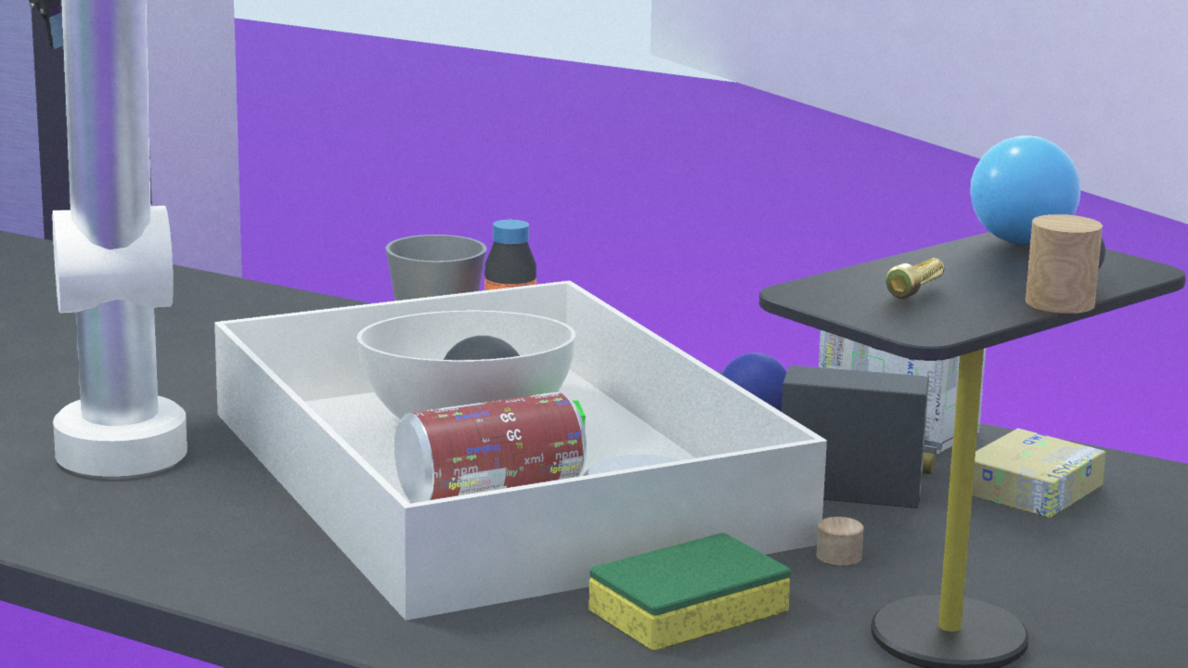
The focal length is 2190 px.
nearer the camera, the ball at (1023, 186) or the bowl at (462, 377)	The ball
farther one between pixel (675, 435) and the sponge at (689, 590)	Pixel (675, 435)
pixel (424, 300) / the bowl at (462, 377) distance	0.18 m
